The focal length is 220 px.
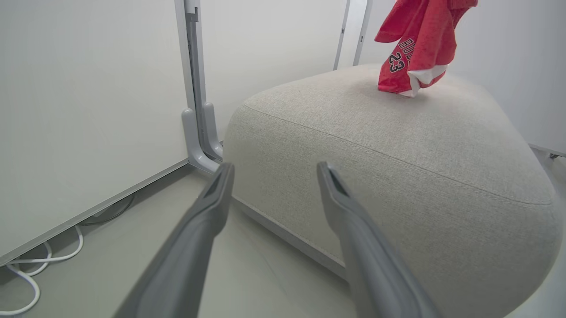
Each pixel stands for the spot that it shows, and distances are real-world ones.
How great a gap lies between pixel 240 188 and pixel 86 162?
341 millimetres

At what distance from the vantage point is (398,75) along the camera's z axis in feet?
1.36

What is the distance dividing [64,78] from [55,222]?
306mm

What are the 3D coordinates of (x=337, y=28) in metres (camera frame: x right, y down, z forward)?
(0.320, -0.739, 1.257)

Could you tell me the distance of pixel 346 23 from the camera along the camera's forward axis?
1.31 m

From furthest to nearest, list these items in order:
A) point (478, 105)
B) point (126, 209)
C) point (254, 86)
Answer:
point (254, 86)
point (126, 209)
point (478, 105)

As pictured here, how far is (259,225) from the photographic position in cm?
59.2

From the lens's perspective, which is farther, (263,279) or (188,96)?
(188,96)

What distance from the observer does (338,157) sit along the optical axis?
0.33m

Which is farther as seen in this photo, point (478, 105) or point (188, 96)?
point (188, 96)

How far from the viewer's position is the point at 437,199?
0.27m

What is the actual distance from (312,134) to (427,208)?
0.618ft

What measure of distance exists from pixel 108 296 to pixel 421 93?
0.78 m

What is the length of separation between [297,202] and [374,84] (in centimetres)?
33.2

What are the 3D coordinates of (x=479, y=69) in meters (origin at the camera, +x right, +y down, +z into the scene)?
(0.935, -0.399, 0.981)

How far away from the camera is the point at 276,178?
0.40 metres

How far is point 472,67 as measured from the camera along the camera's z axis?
99.6 centimetres

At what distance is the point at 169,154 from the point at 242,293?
43.0 centimetres

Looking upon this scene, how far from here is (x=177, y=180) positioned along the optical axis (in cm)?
72.1

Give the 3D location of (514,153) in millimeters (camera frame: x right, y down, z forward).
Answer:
(334, 0, 294)

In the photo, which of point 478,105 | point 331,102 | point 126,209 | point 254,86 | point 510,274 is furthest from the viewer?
point 254,86

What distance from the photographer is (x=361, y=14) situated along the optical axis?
1.23 meters

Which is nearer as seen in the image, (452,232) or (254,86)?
(452,232)
